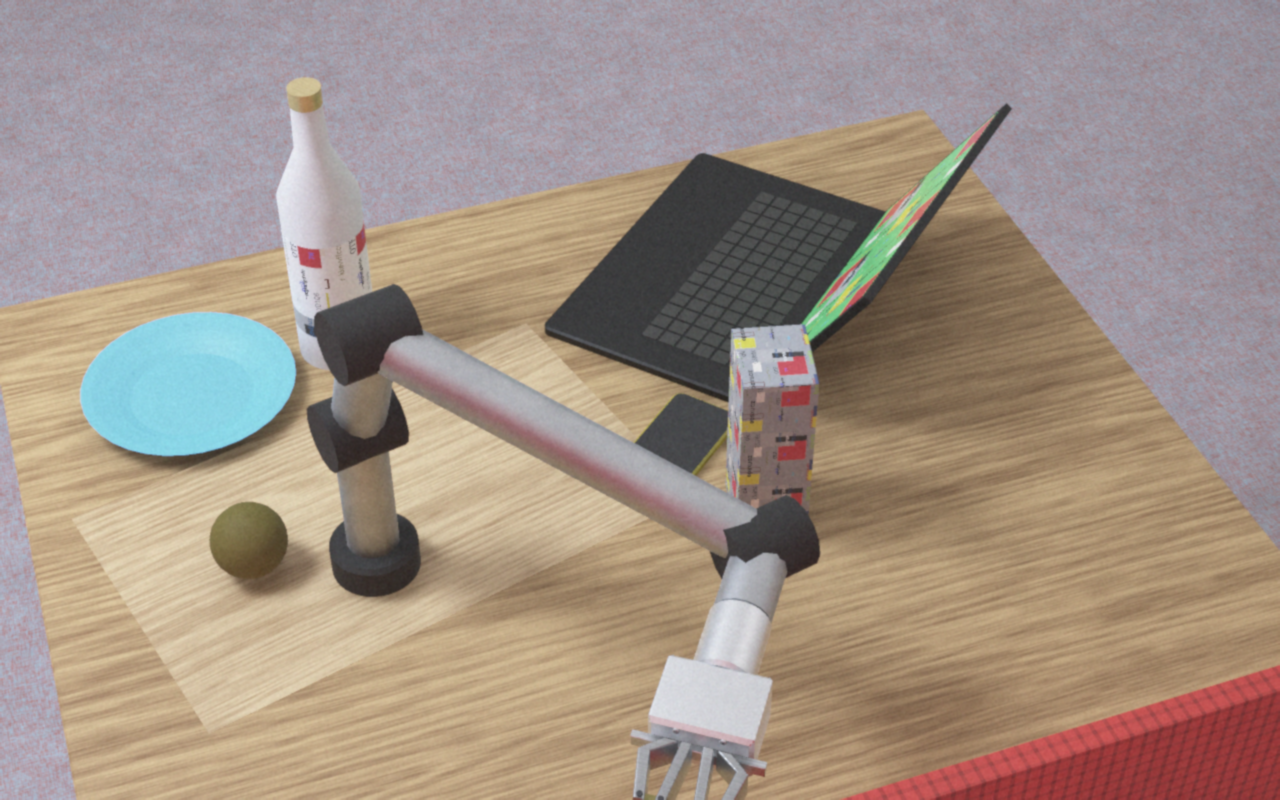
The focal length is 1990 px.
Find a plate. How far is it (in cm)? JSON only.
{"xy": [187, 383], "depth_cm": 190.2}
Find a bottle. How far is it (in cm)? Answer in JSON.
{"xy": [319, 220], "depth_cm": 179.7}
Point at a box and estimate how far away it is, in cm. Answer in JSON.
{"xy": [771, 415], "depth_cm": 165.0}
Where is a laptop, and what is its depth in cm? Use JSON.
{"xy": [745, 265], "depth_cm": 201.8}
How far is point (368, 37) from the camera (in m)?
3.930
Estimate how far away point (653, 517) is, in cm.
150.1
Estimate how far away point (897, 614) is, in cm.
169.3
